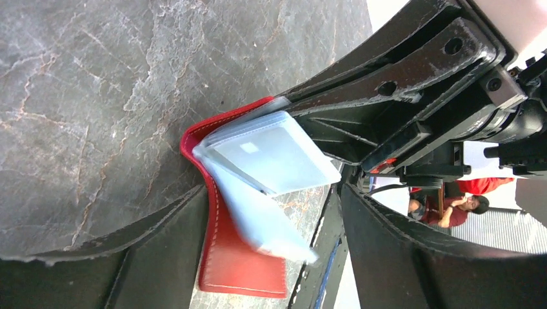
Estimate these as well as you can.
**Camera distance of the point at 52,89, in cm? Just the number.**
11.9

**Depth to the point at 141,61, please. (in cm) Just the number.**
15.3

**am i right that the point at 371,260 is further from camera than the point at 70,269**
Yes.

